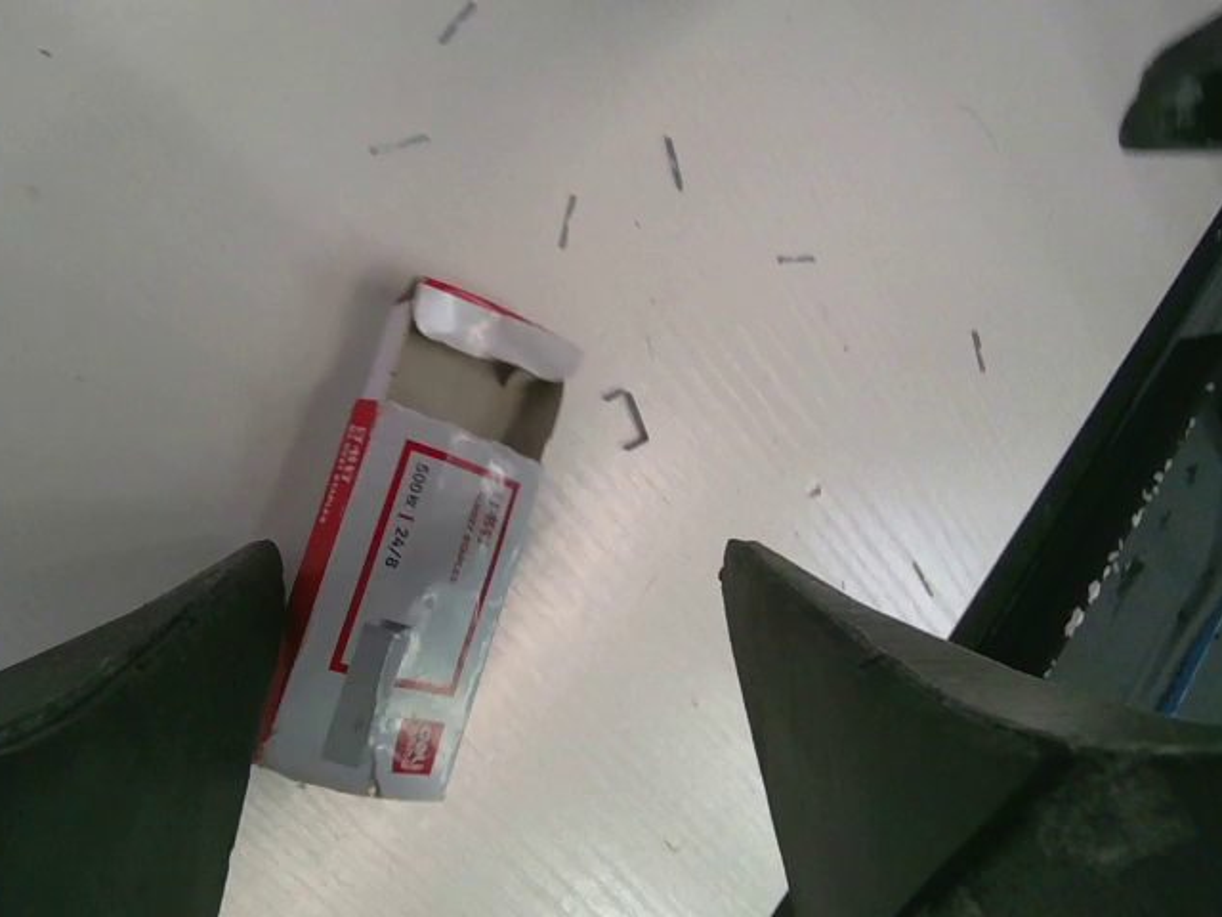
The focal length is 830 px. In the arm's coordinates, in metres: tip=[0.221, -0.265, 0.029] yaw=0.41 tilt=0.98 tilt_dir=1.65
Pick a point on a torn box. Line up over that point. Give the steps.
Torn box: pixel (421, 526)
Where the gripper would land: (490, 558)
Gap right in the picture ≈ -0.015 m
Gap up in the picture ≈ 0.006 m
Picture right, in the arm's axes = (cos(yaw), sin(yaw)) = (cos(0.41), sin(0.41)) = (0.917, 0.399)
Picture up, in the arm's axes = (-sin(yaw), cos(yaw)) = (-0.399, 0.917)
Move = gap right * picture right + gap up * picture up = -0.015 * (0.917, 0.399) + 0.006 * (-0.399, 0.917) = (-0.016, 0.000) m
Goal = tip + move = (0.221, -0.265) + (-0.016, 0.000) = (0.205, -0.265) m
Distance to move = sqrt((-0.016)^2 + 0.000^2) = 0.016 m
Lined up already (within 0.02 m)? 0.016 < 0.02, so yes
